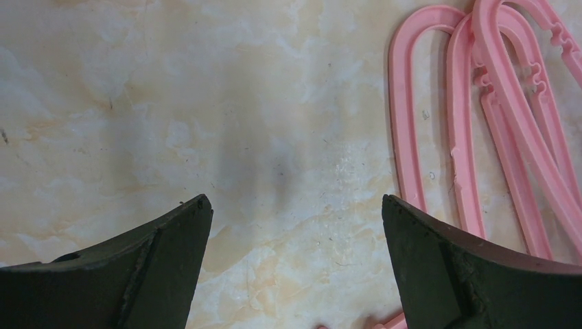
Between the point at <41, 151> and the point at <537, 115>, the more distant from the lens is the point at <537, 115>.
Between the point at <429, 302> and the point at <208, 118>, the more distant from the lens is the point at <208, 118>.
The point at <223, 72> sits 185 mm from the camera.
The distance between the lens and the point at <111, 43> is 170 mm.
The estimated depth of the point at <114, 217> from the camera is 179 mm.
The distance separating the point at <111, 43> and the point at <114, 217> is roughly 103 mm.
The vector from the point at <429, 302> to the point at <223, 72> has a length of 163 mm.
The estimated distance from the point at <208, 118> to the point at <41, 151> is 94 mm.
